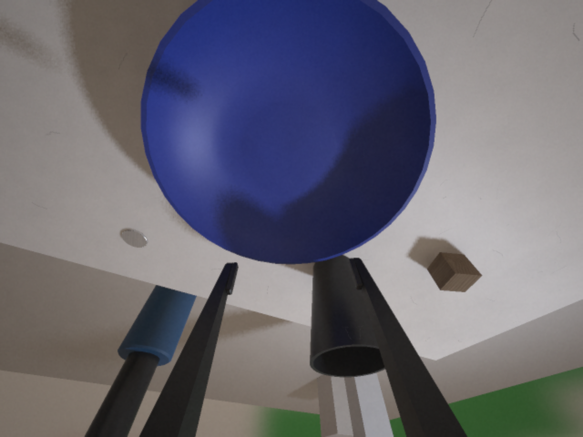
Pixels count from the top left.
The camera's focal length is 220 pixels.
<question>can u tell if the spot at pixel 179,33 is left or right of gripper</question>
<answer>Compared with the jaws, the spot at pixel 179,33 is off to the left.</answer>
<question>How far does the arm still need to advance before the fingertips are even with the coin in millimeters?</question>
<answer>Looking down the gripper's axis, the fingertips are behind the coin by 101 millimetres.</answer>
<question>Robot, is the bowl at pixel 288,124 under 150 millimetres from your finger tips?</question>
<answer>Yes</answer>
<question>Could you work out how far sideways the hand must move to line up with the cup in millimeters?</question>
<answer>Taken left-right from the claw, the cup is located 40 millimetres right.</answer>
